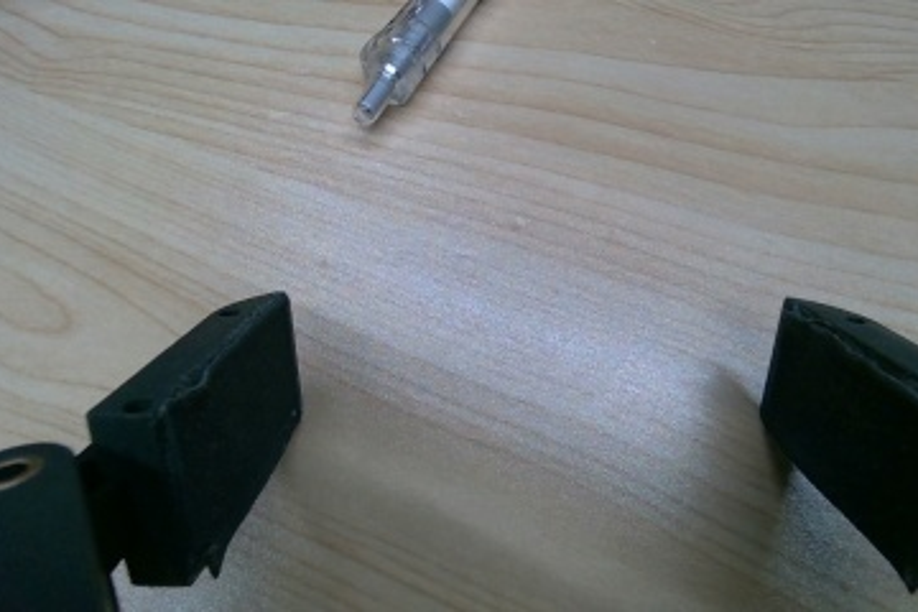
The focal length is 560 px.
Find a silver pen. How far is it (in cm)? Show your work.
Pixel: (399, 54)
Edges: (379, 34), (427, 68)
Size in pixels = √((427 − 379)² + (68 − 34)²) = 59 px
Real size ≈ 1.4 cm
Distance = focal length × real size ÷ size in pixels = 560 × 1.4 ÷ 59 = 13.3 cm
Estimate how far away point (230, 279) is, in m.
0.112
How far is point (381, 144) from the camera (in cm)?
12.8
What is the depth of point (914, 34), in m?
0.145
